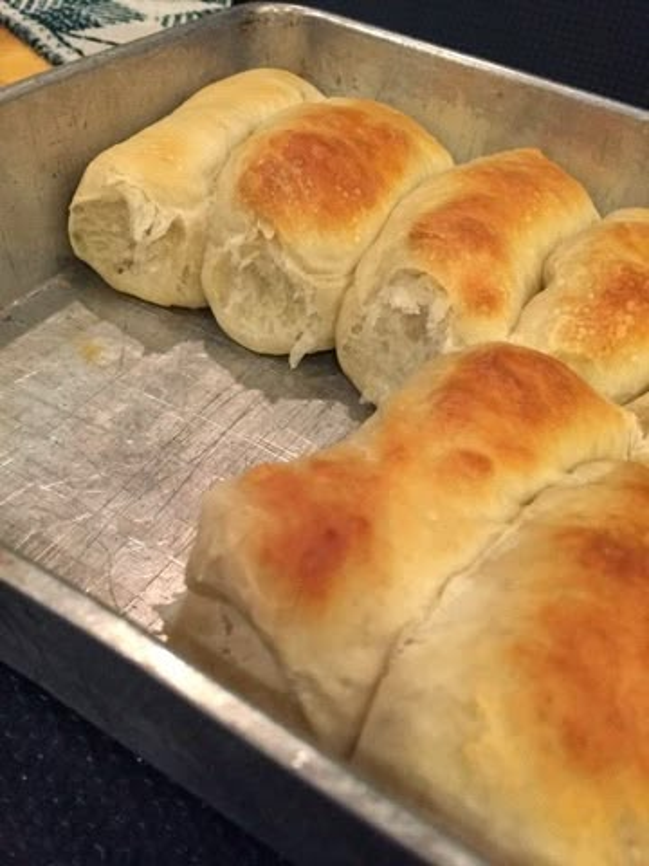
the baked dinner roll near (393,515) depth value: 35.4cm
